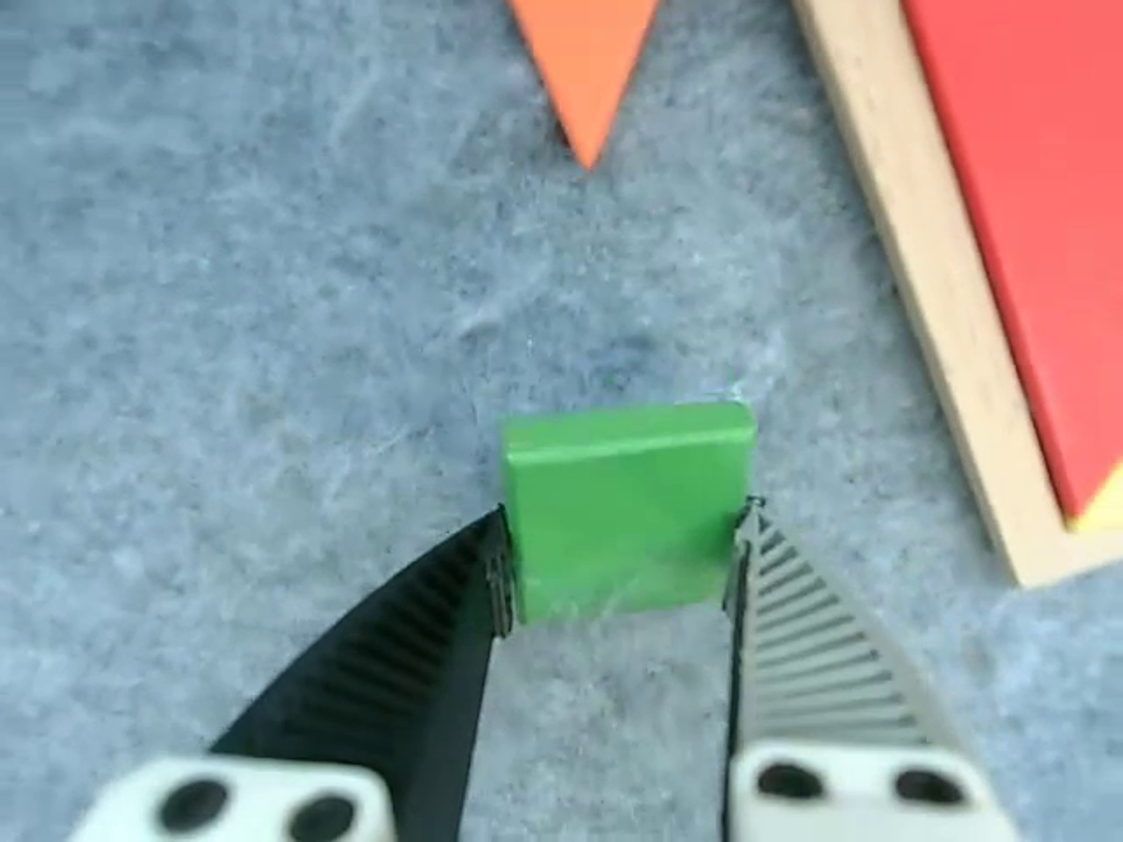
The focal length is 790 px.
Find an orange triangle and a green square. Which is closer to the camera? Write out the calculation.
Orange triangle: pixel (583, 49), depth ≈ 9.8 cm
Green square: pixel (627, 500), depth ≈ 11.9 cm
Comparison: 9.8 < 11.9
Closer: orange triangle
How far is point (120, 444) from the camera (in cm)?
13.8
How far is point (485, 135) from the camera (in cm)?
11.2
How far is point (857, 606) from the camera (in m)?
0.098
